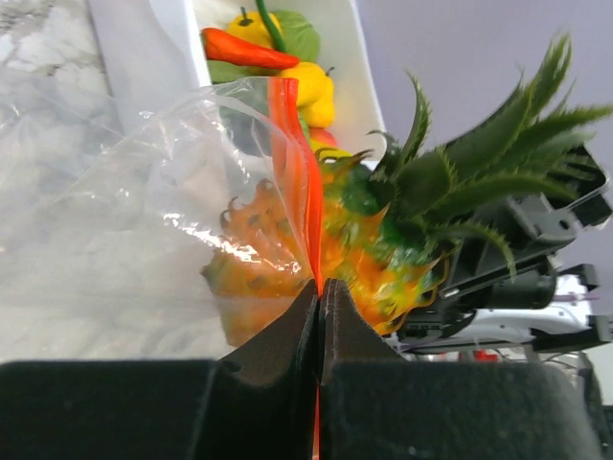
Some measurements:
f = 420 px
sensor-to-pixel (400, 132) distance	73.9 cm
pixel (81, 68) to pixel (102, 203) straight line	13.4 cm
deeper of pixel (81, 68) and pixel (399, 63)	pixel (399, 63)
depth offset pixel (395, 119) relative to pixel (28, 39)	34.9 cm
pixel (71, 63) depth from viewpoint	41.3 cm
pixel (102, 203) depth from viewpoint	41.1 cm
